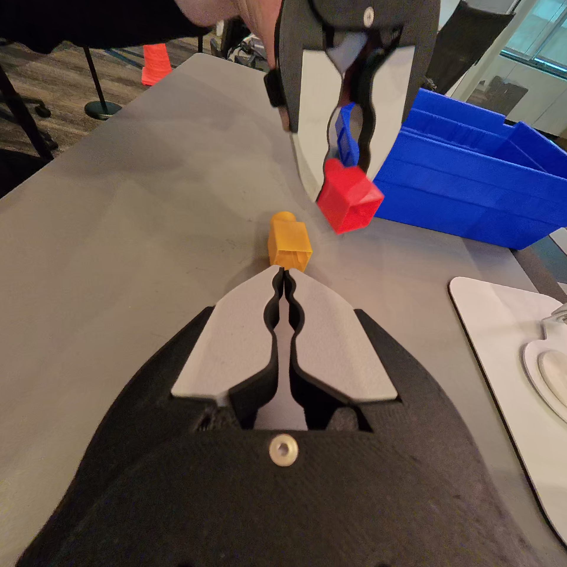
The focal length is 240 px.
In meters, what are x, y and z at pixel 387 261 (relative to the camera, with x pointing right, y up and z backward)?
(0.118, 0.024, -0.268)

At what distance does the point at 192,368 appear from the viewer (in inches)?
2.81

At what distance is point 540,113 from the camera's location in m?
3.93

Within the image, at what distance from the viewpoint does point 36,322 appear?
0.15 metres

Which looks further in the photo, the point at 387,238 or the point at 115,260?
the point at 387,238

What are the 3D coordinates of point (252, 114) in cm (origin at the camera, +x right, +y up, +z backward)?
(-5.4, 29.4, -41.5)

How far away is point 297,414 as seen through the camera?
0.515ft

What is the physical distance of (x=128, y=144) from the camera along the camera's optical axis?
286 millimetres

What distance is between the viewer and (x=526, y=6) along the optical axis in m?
3.14

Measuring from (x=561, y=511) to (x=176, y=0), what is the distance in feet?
1.53

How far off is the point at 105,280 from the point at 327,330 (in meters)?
0.18

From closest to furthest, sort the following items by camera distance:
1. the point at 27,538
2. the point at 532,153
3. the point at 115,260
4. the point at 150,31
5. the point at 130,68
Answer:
the point at 27,538 → the point at 115,260 → the point at 150,31 → the point at 532,153 → the point at 130,68

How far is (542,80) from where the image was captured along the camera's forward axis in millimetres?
3638

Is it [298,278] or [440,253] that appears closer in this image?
[298,278]

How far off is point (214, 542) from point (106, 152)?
35.1 centimetres

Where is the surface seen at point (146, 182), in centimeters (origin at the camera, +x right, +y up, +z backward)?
(-14.7, 10.9, -25.5)

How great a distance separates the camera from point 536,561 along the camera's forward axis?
4.1 cm

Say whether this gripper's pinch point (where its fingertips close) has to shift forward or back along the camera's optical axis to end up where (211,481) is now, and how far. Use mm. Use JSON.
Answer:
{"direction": "back", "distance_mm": 99}

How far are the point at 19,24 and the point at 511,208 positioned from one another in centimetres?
53.9

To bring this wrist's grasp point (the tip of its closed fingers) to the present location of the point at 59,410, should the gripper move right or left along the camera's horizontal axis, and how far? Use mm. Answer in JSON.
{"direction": "left", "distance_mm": 124}

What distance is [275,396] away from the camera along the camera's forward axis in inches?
6.31

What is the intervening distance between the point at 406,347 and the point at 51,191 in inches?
13.75

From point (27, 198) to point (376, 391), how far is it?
304mm

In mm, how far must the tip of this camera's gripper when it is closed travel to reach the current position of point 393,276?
161

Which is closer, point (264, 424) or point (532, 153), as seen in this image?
point (264, 424)

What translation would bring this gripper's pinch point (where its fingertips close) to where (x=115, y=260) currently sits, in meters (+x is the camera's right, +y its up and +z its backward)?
(-0.136, 0.012, -0.048)

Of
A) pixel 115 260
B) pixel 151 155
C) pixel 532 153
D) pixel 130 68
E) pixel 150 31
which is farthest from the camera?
pixel 130 68
